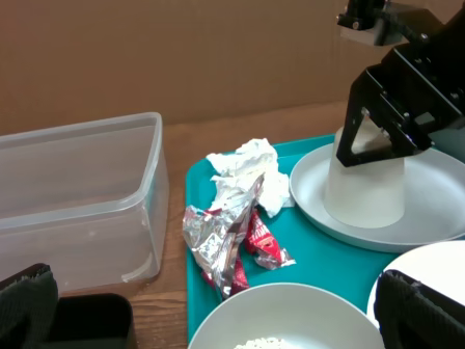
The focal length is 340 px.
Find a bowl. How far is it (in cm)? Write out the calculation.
Location: (291, 312)
Edges: (208, 315), (365, 315)
Size in the image = 365 - 208 = 157 px
True size ≈ 9.6 cm
Depth = focal length · true size / size in the image = 340 · 9.6 / 157 = 20.8 cm
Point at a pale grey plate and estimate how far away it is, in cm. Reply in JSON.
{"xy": [447, 194], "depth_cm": 34.5}
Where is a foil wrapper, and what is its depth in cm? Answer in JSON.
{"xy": [214, 227], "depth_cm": 29.3}
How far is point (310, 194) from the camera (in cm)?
37.3
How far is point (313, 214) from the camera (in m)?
0.34
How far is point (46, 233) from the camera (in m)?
0.27
